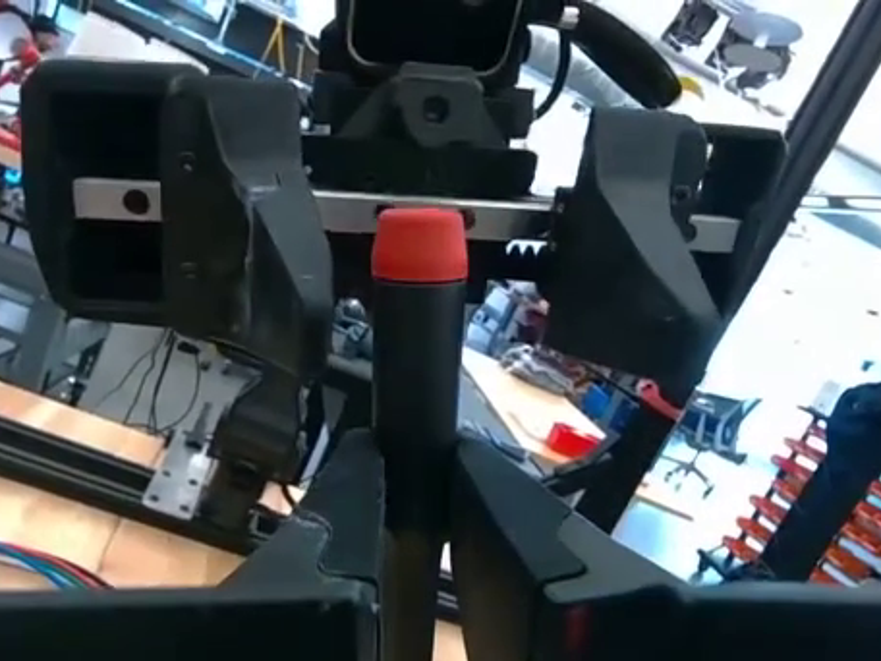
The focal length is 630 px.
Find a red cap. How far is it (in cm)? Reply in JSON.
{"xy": [420, 254], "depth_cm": 9.1}
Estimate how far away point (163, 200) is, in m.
0.14
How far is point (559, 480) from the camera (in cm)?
65.9
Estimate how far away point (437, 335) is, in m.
0.09
